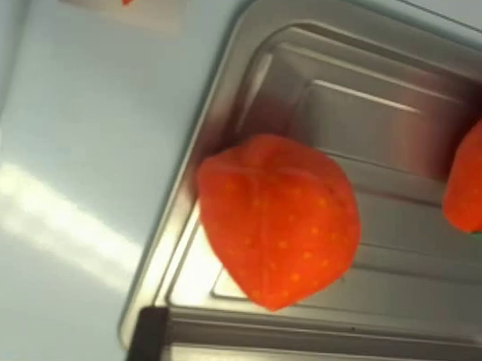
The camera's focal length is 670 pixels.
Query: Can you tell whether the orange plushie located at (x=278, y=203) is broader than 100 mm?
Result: no
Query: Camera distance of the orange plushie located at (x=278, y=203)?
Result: 198 mm
